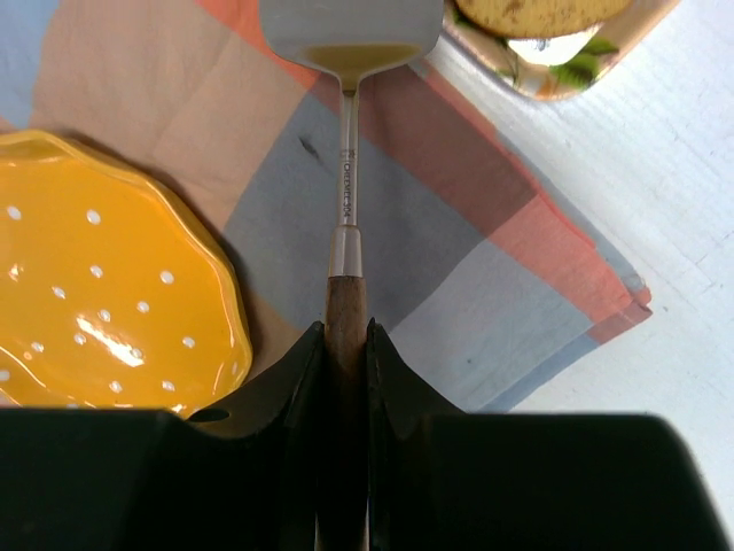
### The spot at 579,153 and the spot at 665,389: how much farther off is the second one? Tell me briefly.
Around 5.1 cm, I think.

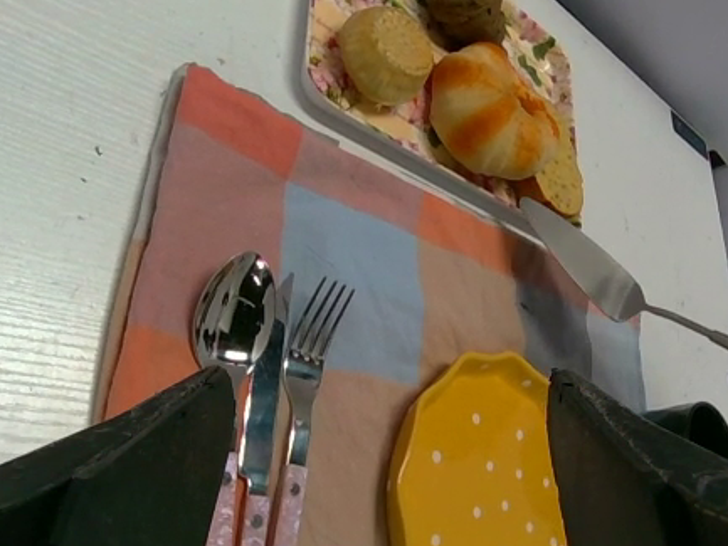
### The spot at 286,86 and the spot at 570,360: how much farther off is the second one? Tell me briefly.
Around 11.2 cm, I think.

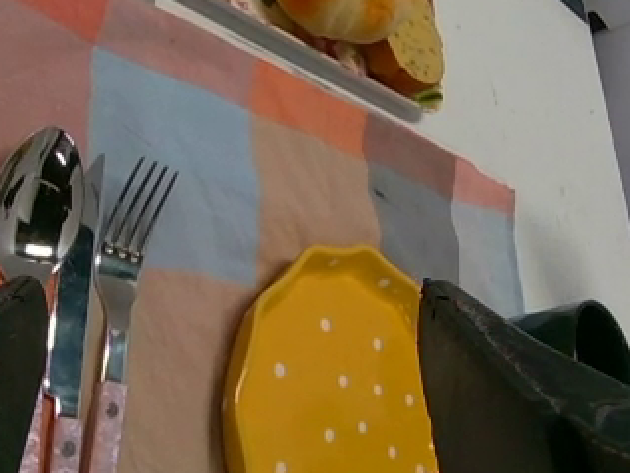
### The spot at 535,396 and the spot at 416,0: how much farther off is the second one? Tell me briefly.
Around 47.8 cm, I think.

